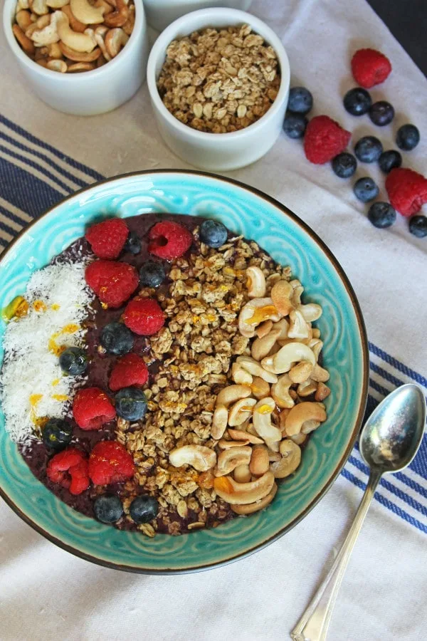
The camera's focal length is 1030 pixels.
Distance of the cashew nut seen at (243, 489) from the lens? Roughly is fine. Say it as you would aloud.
forty-six centimetres
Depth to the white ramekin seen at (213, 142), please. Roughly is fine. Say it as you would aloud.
forty-nine centimetres
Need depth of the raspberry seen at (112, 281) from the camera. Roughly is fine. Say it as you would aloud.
forty-seven centimetres
